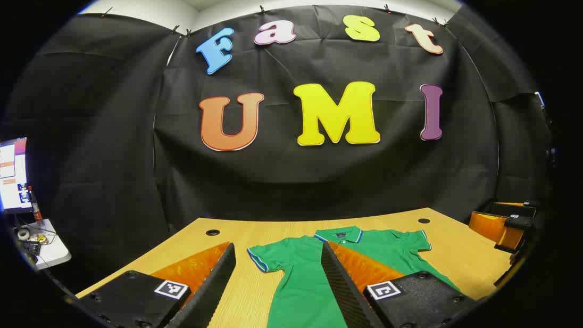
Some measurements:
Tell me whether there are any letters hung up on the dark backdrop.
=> Yes, there are colourful letters on the dark backdrop.
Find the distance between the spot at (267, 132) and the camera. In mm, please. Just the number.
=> 620
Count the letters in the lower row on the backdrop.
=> There are three letters in the lower row.
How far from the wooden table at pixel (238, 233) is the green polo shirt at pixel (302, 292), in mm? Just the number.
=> 323
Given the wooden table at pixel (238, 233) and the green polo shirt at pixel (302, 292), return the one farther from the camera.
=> wooden table
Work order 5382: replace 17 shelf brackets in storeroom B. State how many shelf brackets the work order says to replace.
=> The work order says to replace 17 shelf brackets.
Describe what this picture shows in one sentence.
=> A two-fingered gripper with orange and black jaws reaches toward a green polo shirt on a wooden table, with colourful letters hanging on a black backdrop behind it.
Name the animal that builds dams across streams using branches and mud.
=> The beaver.
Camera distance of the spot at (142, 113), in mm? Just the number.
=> 510
